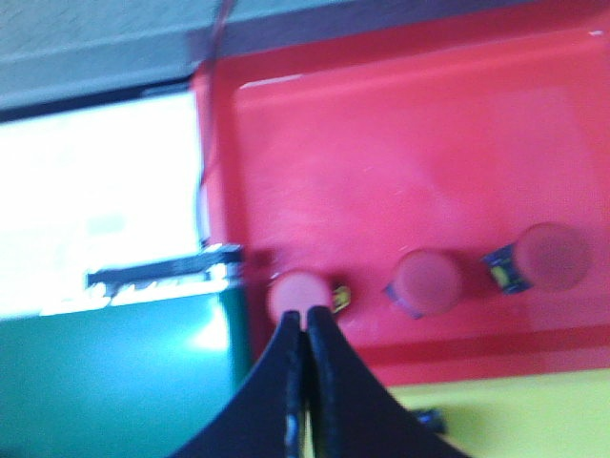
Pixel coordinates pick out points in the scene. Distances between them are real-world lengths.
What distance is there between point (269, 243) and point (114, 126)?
0.550ft

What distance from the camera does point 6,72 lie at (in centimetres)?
31.5

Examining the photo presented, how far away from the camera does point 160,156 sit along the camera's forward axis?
0.38 m

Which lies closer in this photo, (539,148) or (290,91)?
(539,148)

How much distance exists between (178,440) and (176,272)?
9.8 centimetres

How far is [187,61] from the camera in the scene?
12.88 inches

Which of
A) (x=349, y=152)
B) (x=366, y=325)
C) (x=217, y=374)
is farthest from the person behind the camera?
(x=349, y=152)

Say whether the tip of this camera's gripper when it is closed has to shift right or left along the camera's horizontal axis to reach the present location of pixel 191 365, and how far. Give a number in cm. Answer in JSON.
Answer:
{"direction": "left", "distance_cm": 7.1}

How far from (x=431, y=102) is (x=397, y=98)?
2.5 cm

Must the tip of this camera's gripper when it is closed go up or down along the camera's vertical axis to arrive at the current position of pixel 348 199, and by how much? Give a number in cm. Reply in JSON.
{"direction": "up", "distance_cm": 4.6}

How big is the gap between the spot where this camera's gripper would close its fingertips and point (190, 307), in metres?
0.18

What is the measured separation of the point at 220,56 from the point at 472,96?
0.613 ft

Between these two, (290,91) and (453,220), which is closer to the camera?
(453,220)

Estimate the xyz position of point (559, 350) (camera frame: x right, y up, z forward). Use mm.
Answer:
(154, -81, 289)

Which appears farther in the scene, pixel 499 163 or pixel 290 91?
pixel 290 91

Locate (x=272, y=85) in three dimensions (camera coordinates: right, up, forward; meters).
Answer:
(-0.029, 0.107, 0.373)

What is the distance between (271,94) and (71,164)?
17.7cm

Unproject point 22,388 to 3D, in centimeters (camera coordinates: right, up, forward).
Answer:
(-17.8, -10.5, 29.2)

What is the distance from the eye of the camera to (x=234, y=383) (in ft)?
0.90

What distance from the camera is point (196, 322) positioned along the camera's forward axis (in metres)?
0.28

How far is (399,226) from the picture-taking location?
0.34m

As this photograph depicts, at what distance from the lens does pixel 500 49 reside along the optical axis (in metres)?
0.35

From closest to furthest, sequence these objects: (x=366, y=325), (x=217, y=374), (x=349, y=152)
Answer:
(x=217, y=374) → (x=366, y=325) → (x=349, y=152)

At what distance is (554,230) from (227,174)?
0.22 m

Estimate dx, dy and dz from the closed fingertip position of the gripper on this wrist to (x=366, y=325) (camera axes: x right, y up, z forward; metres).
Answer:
(0.041, -0.045, 0.218)

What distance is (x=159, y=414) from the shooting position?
0.28 m

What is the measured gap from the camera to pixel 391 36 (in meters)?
0.34
